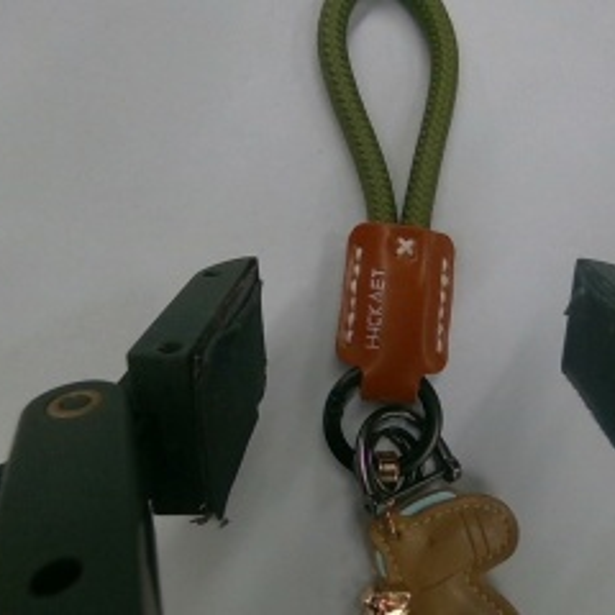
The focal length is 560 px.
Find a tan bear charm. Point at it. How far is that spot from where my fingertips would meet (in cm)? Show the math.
Where the fingertips would meet: pixel (431, 317), depth ~ 11.2 cm
Tan bear charm: pixel (444, 539), depth ~ 12.8 cm
Forward = object depth - fingertip depth = 12.8 - 11.2 = 1.6 cm
Right of the fingertips ~ 0.5 cm
Down from the fingertips ~ 5.2 cm
Straight-line distance = sqrt(forward**2 + right**2 + down**2) = sqrt(1.6**2 + 0.5**2 + 5.2**2) = 5.5 cm
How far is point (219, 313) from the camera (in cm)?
8.5
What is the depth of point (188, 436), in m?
0.075
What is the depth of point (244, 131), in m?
0.133
